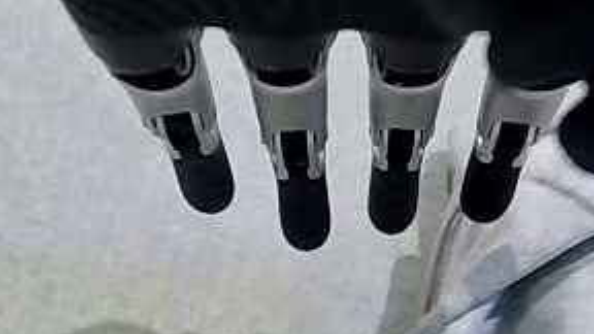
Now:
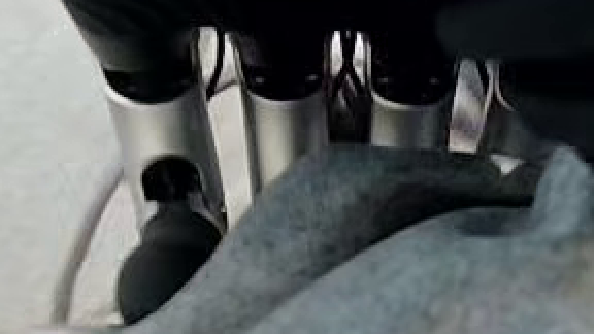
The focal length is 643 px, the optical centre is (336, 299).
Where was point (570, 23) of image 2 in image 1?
on the gripper
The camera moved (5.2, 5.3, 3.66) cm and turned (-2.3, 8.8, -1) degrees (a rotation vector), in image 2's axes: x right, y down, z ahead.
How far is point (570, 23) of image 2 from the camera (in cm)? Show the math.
In image 1: it moves with the camera, so can't triangulate
Estimated depth: about 5.6 cm
